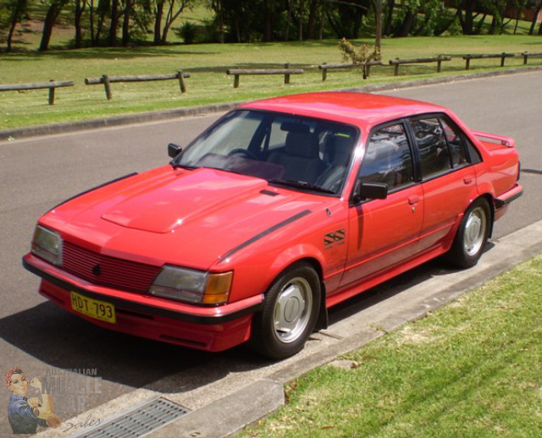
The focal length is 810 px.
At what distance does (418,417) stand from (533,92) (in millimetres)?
20513

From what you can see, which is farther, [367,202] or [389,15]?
[389,15]

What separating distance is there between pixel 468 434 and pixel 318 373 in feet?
3.43

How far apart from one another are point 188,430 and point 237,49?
168 ft

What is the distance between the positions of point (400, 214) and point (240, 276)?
1854mm

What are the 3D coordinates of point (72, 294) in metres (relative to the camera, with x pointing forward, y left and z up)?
(5.11, 1.25, -0.48)

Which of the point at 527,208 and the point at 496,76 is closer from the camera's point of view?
the point at 527,208

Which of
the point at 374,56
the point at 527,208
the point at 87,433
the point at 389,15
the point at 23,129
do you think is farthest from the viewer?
the point at 389,15

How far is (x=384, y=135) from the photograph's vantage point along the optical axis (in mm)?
6270

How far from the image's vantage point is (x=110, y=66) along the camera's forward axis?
4041cm

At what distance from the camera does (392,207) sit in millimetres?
6094

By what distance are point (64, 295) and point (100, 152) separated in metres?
8.04

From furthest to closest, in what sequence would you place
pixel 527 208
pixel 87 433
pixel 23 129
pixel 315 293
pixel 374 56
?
pixel 374 56 → pixel 23 129 → pixel 527 208 → pixel 315 293 → pixel 87 433

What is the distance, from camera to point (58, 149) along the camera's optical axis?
13.3 metres

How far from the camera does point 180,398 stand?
15.3 feet

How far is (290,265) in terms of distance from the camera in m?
5.12

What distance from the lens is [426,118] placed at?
6852 millimetres

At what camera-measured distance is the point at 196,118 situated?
17.0 m

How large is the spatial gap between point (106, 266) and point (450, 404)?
7.11ft

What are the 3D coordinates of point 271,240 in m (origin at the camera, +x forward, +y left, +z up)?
(5.01, 0.00, -0.13)

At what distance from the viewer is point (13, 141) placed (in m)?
13.9

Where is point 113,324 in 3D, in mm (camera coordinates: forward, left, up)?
(4953, 962, -642)

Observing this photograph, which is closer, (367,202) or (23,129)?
(367,202)
